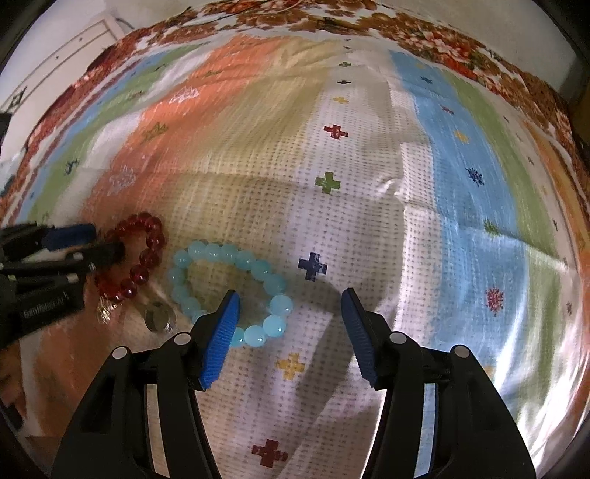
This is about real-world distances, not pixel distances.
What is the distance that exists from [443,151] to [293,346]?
20.3cm

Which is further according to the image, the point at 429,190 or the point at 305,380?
the point at 429,190

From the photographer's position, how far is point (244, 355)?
0.357ft

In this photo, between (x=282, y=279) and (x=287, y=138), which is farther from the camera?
(x=287, y=138)

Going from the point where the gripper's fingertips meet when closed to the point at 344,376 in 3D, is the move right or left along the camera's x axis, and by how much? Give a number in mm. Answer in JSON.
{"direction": "right", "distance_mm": 25}

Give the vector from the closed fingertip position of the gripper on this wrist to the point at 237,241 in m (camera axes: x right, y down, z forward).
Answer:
(-0.035, -0.036, 0.005)

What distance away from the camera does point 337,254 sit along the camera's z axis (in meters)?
0.13

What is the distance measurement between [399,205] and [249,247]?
10.0 centimetres

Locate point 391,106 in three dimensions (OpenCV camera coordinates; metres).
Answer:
(0.101, -0.140, 0.190)

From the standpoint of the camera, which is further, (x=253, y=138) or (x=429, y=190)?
(x=253, y=138)

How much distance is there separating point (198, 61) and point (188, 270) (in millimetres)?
364

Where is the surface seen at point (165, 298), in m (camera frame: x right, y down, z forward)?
(-0.080, 0.035, 0.121)

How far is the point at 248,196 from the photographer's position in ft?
0.48

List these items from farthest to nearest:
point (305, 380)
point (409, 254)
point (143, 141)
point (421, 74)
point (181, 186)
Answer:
point (421, 74) > point (143, 141) > point (181, 186) > point (409, 254) > point (305, 380)

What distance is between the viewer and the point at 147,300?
0.12 m

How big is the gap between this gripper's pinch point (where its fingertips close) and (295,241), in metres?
0.04

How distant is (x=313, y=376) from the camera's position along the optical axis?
0.10 m

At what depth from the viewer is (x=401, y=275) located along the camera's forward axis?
12.2cm

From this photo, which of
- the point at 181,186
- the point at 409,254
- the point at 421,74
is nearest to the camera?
the point at 409,254

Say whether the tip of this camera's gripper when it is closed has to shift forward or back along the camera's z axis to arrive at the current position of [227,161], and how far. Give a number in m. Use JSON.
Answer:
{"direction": "forward", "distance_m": 0.031}

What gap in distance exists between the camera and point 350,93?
0.665 ft

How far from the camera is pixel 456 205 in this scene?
0.14m

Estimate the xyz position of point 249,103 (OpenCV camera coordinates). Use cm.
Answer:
(-4.6, -14.2, 19.9)

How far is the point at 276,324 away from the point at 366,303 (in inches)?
1.98

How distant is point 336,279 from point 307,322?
29mm

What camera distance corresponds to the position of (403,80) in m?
0.23

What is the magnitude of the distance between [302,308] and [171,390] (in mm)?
81
